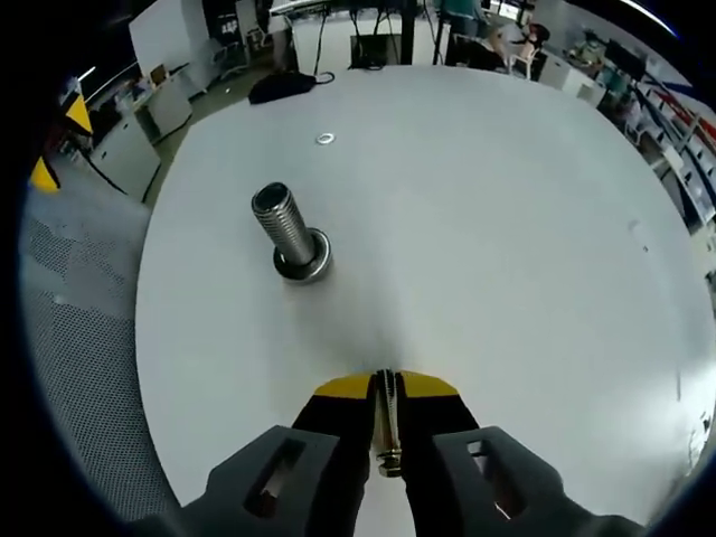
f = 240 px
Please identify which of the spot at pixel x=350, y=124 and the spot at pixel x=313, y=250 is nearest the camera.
The spot at pixel x=313, y=250.

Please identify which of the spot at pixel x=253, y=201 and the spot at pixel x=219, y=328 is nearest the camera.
The spot at pixel x=253, y=201.

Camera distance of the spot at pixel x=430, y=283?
14.4 cm.

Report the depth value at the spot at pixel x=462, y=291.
14.1 cm.

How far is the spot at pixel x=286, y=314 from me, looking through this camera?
13.6 cm.

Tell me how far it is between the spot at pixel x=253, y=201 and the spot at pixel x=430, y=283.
10.9 cm.

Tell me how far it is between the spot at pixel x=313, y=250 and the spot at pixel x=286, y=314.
4.3 cm.

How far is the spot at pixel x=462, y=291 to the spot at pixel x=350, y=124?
20.3 cm.

